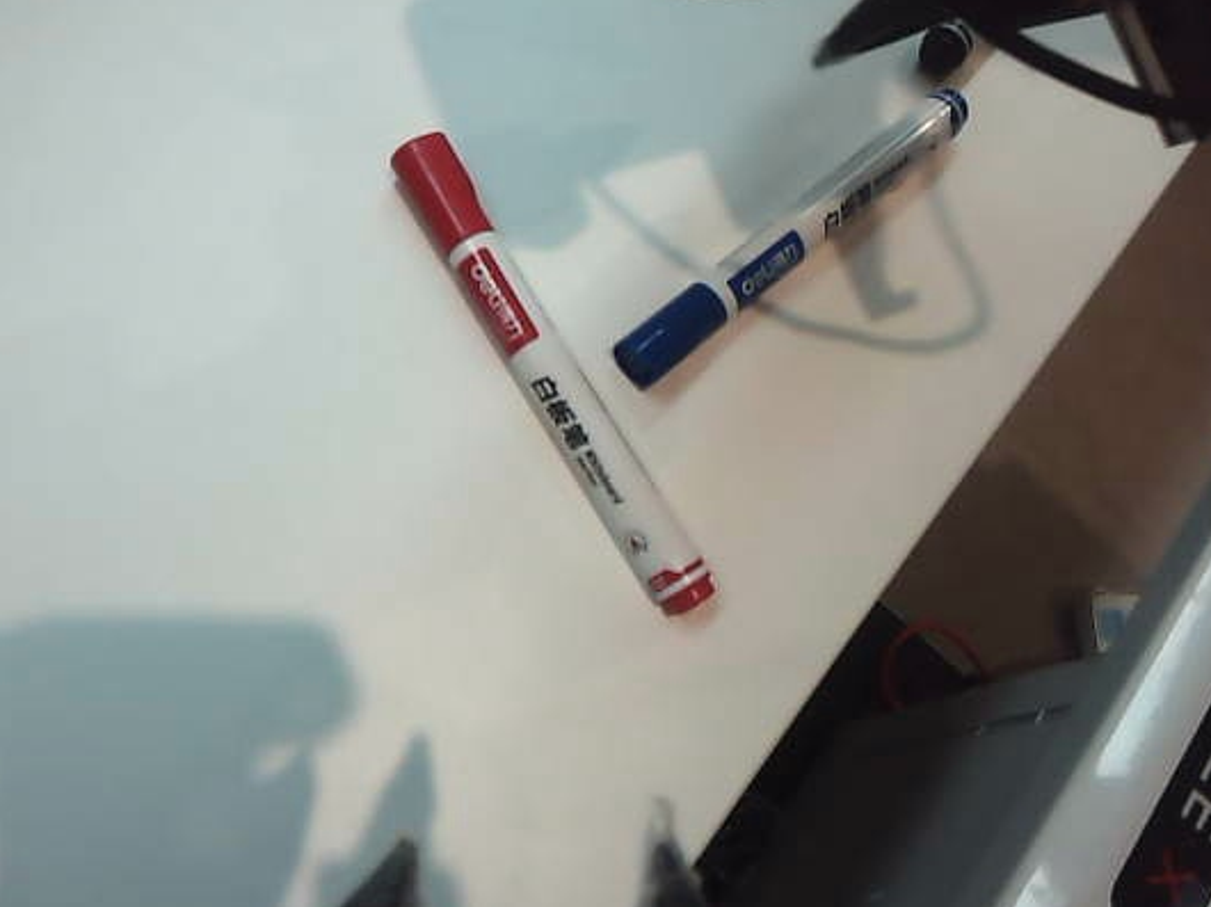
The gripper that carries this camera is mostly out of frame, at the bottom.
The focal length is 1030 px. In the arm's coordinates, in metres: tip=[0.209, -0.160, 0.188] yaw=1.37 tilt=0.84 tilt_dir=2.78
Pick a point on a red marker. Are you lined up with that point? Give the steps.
Red marker: pixel (652, 542)
Spot straight below the gripper: (465, 835)
Error right in the picture ≈ 0.042 m
Error up in the picture ≈ 0.072 m
Picture right, in the arm's axes = (cos(yaw), sin(yaw)) = (cos(1.37), sin(1.37)) = (0.199, 0.980)
Picture up, in the arm's axes = (-sin(yaw), cos(yaw)) = (-0.980, 0.199)
Move = error right · picture right + error up · picture up = 0.042 · (0.199, 0.980) + 0.072 · (-0.980, 0.199) = (-0.062, 0.055) m
Target = tip + move = (0.209, -0.160) + (-0.062, 0.055) = (0.147, -0.105) m
Distance to move = √((-0.062)² + 0.055²) = 0.083 m
Lined up (within 0.02 m)? 0.083 ≥ 0.02, so no
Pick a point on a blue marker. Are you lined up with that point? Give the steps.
Blue marker: pixel (764, 259)
Spot straight below the gripper: (465, 835)
Error right in the picture ≈ 0.072 m
Error up in the picture ≈ 0.154 m
Picture right, in the arm's axes = (cos(yaw), sin(yaw)) = (cos(1.37), sin(1.37)) = (0.199, 0.980)
Picture up, in the arm's axes = (-sin(yaw), cos(yaw)) = (-0.980, 0.199)
Move = error right · picture right + error up · picture up = 0.072 · (0.199, 0.980) + 0.154 · (-0.980, 0.199) = (-0.137, 0.101) m
Target = tip + move = (0.209, -0.160) + (-0.137, 0.101) = (0.072, -0.059) m
Distance to move = √((-0.137)² + 0.101²) = 0.170 m
Lined up (within 0.02 m)? 0.170 ≥ 0.02, so no
